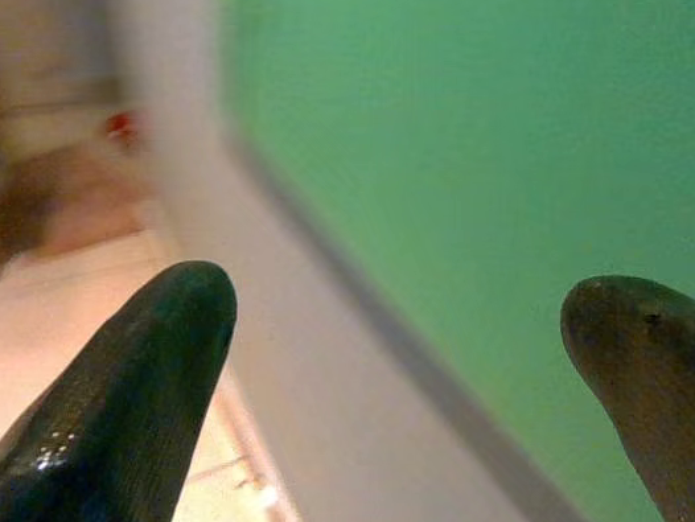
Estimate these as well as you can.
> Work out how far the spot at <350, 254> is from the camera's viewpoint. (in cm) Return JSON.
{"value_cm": 31.2}
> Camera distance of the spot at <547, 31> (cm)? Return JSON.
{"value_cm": 16.2}
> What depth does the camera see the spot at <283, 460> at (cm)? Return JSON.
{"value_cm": 66.1}
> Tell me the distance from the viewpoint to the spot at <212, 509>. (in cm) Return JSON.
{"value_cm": 76.7}
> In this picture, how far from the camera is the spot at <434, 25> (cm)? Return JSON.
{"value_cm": 20.4}
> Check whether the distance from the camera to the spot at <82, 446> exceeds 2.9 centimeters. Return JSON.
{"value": true}
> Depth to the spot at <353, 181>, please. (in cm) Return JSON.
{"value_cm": 28.7}
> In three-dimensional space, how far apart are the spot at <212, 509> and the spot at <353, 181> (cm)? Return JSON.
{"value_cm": 65.0}
